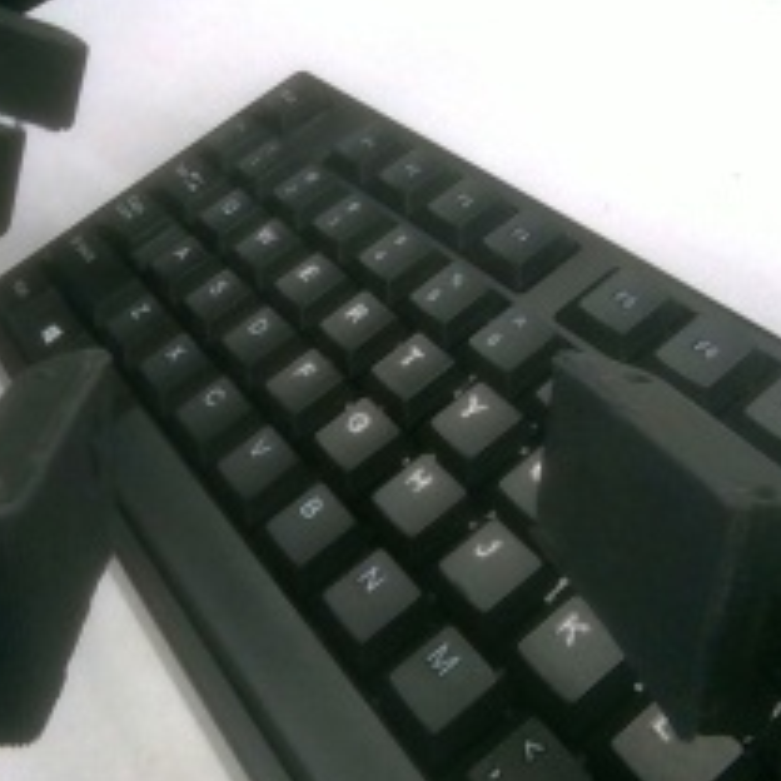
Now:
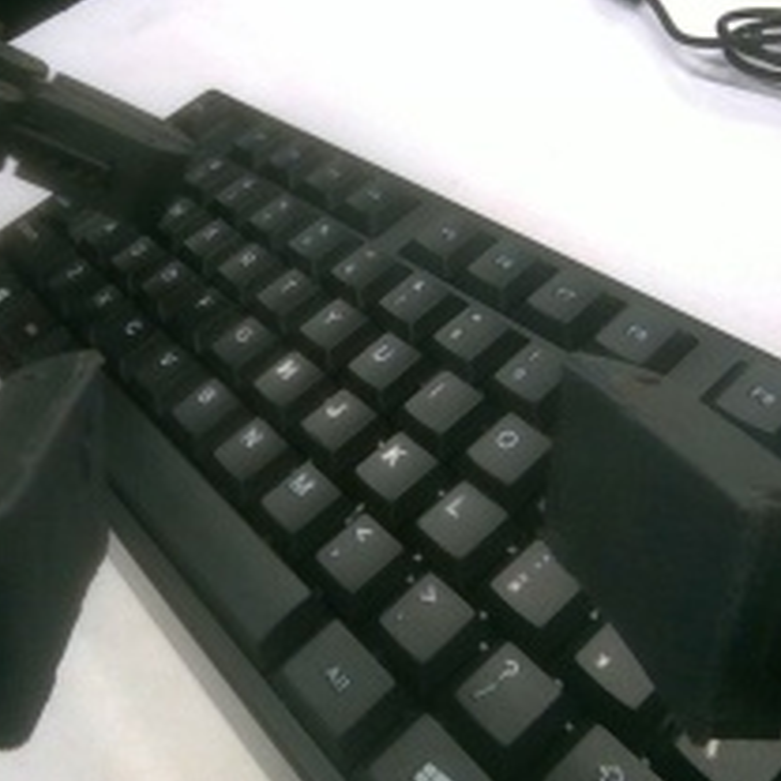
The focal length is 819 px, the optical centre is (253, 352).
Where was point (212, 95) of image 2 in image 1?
[302, 80]
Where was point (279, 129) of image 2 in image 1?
[386, 127]
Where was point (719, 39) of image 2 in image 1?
out of view
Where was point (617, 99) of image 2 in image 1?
out of view
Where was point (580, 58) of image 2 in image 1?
[762, 42]
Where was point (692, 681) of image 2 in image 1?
on the gripper
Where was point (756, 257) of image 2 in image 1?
out of view
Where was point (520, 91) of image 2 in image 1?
[684, 84]
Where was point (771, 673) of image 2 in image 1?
on the gripper
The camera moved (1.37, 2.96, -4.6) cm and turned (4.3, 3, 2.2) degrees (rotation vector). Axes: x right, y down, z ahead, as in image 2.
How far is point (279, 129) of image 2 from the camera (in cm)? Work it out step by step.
Match in image 1: (386, 127)
Lens distortion: small
Without the rotation = (386, 127) rotated by (-4.3, -3, -2.2) degrees = (333, 189)
Shift in y = 189 − 129 = 60 px
Pixels from centre = 189 − 352 = -163 px
Depth = (focal length × move down − pixels from centre × move ahead) ÷ shift = (819 × 2.96 − (-163) × (-4.6)) ÷ 60 = (2424.24 − 749.8) ÷ 60 = 1674.44 ÷ 60 = 27.9 cm
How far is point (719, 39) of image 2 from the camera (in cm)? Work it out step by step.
Match in image 1: out of view, so can't triangulate
Depth by eye ≈ 27.1 cm
